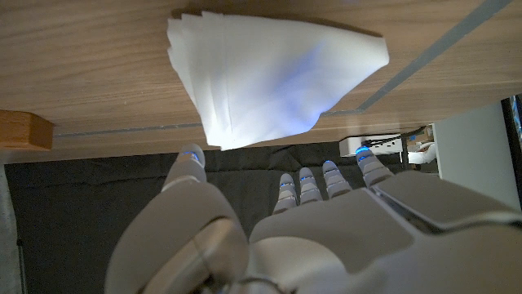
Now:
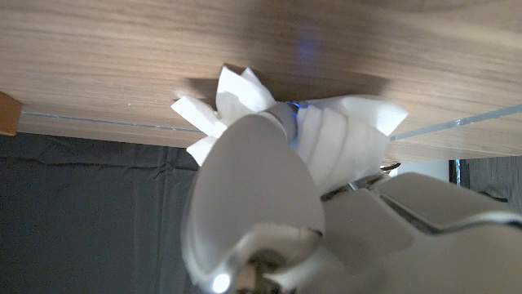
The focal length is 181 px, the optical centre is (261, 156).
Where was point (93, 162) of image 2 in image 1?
[128, 178]
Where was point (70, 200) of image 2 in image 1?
[114, 214]
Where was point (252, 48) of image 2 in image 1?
out of view
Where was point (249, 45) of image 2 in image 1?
out of view
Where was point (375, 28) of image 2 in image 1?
out of view
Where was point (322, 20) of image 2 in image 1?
out of view
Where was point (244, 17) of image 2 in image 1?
out of view
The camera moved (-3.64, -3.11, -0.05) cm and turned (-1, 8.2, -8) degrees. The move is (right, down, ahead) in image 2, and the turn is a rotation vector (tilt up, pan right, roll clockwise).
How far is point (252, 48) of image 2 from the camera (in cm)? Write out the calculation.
Match in image 1: out of view, so can't triangulate
Estimated depth: about 8.1 cm
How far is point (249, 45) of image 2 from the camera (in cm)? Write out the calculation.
Match in image 1: out of view, so can't triangulate
Estimated depth: about 7.9 cm
